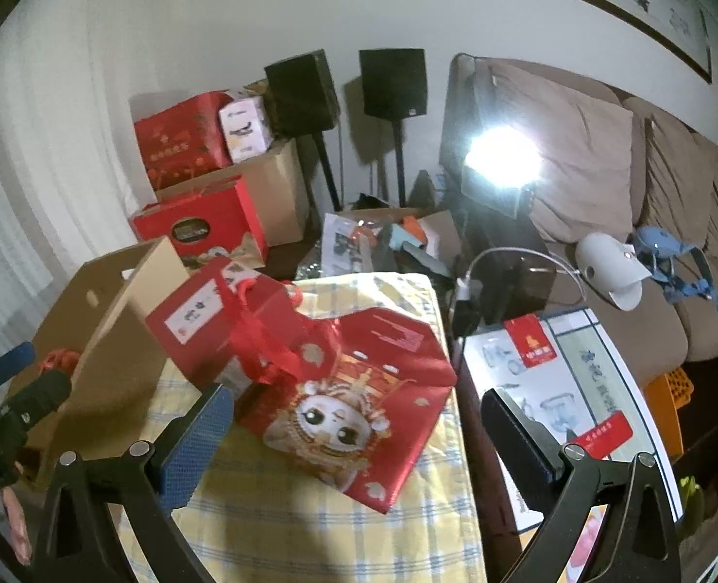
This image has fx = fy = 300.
From the ribbon at <240, 324>, how far is the open cardboard box at <117, 346>?
Options: 176mm | 114mm | 74mm | 48mm

176mm

what is distance between the red cartoon-print bag at <350, 409> and the bright lamp at <504, 157>
Options: 359mm | 740mm | 516mm

516mm

Estimate, in the real 3D scene, the distance from the yellow checked table at <292, 526> to the white printed board at <550, 390>.
Options: 1355mm | 350mm | 689mm

350mm

What depth would a depth sensor at the camera report for the surface at <414, 131>?
Options: 947mm | 661mm

947mm

